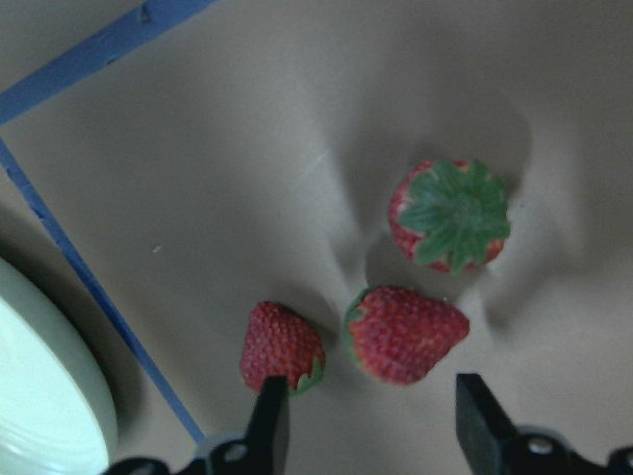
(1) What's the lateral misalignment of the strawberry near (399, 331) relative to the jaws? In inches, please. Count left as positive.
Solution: -0.3
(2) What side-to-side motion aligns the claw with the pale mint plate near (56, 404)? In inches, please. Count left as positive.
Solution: 6.8
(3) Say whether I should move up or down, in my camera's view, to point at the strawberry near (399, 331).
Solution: up
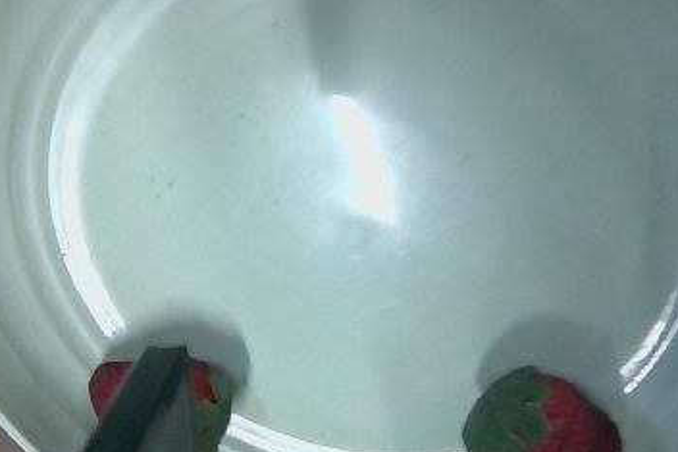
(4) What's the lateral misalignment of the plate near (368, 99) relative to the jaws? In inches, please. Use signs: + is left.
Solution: 0.7
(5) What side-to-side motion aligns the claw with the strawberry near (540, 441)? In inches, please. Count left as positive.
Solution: -0.8
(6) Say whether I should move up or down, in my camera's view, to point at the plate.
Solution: up
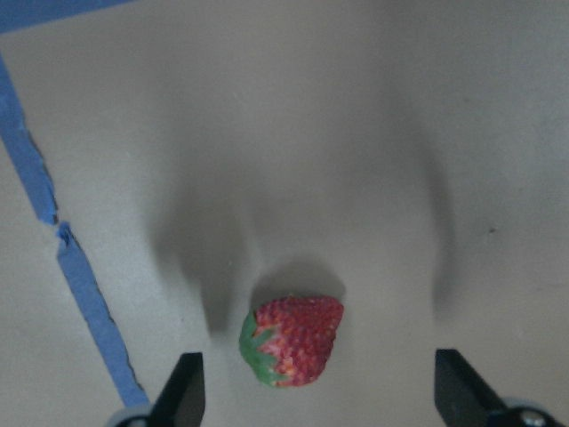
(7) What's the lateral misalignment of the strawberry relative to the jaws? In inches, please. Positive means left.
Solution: 0.4
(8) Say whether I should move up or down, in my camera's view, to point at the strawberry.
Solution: up
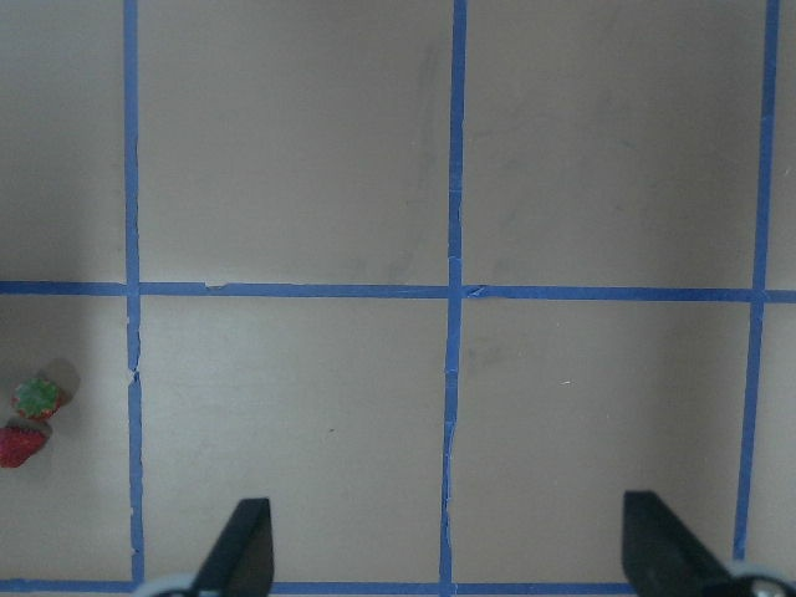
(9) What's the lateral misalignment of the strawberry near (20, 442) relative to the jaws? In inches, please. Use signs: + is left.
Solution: 11.6
